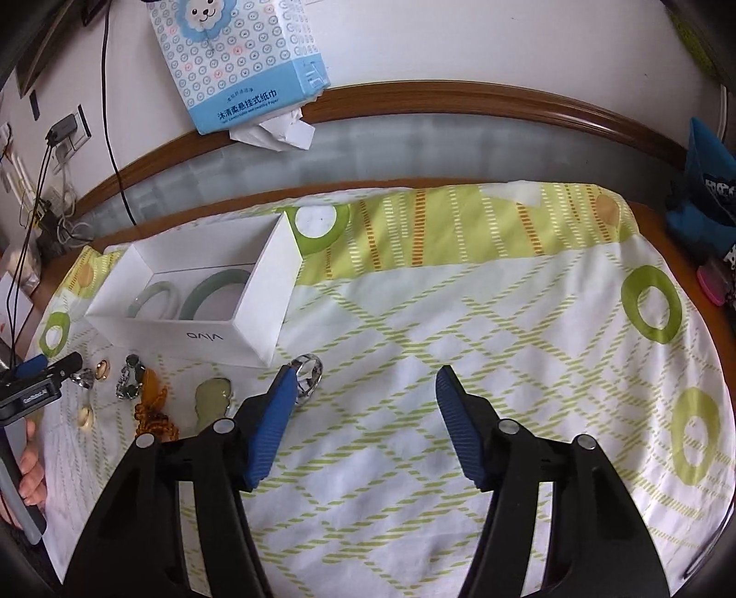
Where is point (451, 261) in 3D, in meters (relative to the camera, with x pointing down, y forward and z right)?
(-0.029, 0.192, 0.060)

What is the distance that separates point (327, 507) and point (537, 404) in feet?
0.380

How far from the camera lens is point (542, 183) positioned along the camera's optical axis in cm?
18.7

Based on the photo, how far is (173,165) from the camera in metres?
0.330

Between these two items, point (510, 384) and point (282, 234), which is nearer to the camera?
point (510, 384)

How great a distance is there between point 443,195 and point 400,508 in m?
0.208

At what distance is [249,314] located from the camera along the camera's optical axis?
14.2 cm

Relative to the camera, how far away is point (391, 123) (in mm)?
312

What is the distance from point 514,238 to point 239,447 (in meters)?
0.212

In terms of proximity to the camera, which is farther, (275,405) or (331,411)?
(331,411)

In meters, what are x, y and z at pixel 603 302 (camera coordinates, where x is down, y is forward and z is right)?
(0.000, 0.149, 0.170)

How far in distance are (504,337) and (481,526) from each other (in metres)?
0.105

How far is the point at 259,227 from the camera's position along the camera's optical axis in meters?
0.192

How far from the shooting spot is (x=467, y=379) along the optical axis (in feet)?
0.456

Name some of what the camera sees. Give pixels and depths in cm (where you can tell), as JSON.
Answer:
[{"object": "pale green pendant", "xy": [213, 399], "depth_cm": 14.5}, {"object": "gold ring", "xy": [102, 369]}, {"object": "tissue pack", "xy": [244, 65]}, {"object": "silver ring", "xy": [309, 374]}, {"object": "cream ring", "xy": [85, 416]}, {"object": "patterned cloth", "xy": [460, 322], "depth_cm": 16.2}]

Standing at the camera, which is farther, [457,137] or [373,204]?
[457,137]

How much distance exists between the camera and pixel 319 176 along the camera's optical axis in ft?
1.251

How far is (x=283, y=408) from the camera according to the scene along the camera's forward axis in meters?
0.094
